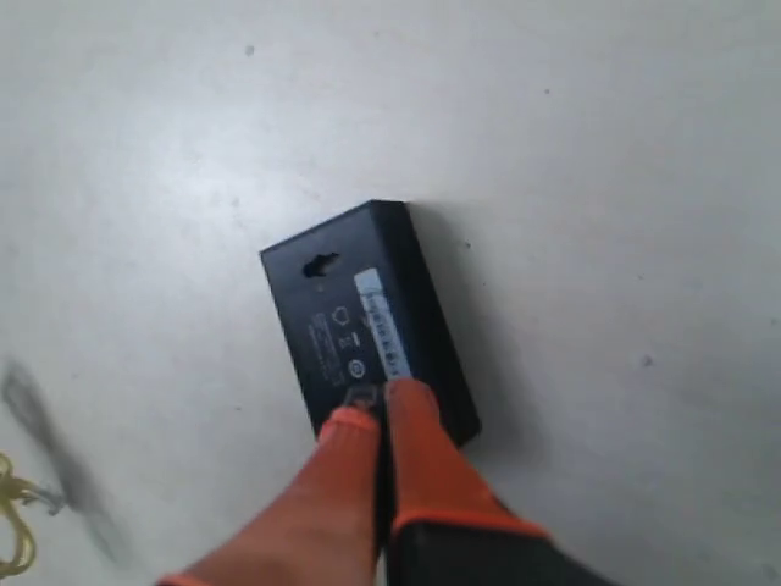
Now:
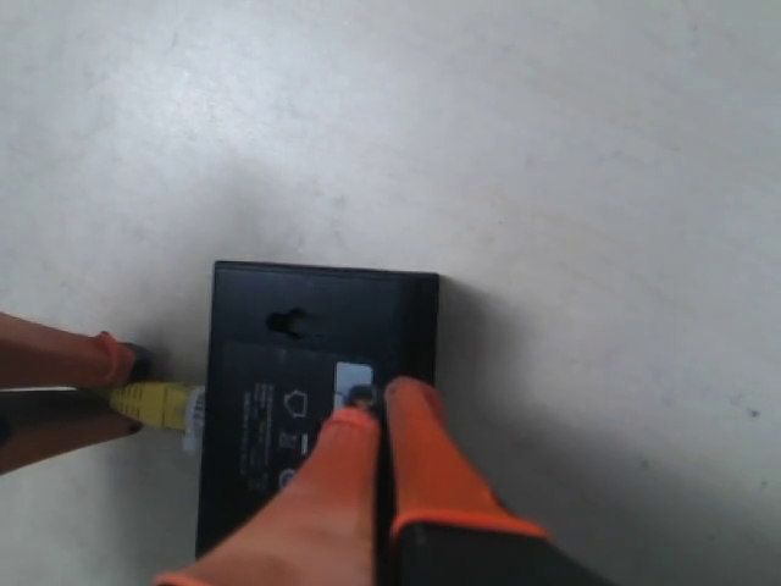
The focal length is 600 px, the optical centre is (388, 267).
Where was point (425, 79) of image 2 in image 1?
[260, 112]
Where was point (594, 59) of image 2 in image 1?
[339, 71]
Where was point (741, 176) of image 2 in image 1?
[422, 113]
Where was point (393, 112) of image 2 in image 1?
[249, 137]
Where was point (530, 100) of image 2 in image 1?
[315, 106]
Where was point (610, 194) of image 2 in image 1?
[367, 146]
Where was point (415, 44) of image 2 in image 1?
[250, 93]
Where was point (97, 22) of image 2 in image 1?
[78, 139]
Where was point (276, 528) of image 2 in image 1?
on the gripper
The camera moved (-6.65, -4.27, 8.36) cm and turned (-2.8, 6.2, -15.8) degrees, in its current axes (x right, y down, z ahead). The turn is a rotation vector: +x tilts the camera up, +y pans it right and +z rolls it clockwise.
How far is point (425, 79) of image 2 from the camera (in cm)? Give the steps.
In image 1: (260, 112)
Lens distortion: small
With the camera's turn undone = (260, 112) rotated by (2.8, -6.2, 15.8) degrees = (242, 37)
Parallax in x = 242 − 425 = -183 px
Pixels from centre = 242 − 388 = -146 px
Depth = (focal length × move right − pixels from centre × move ahead) / parallax = (600 × (-6.65) − (-146) × 8.36) / (-183) = (-3990 − (-1220.56)) / (-183) = -2769.44 / (-183) = 15.1 cm
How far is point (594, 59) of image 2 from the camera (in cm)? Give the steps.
In image 1: (339, 71)
Lens distortion: small
With the camera's turn undone = (339, 71) rotated by (2.8, -6.2, 15.8) degrees = (333, 21)
Parallax in x = 333 − 594 = -261 px
Pixels from centre = 333 − 388 = -55 px
Depth = (focal length × move right − pixels from centre × move ahead) / parallax = (600 × (-6.65) − (-55) × 8.36) / (-261) = (-3990 − (-459.8)) / (-261) = -3530.2 / (-261) = 13.5 cm
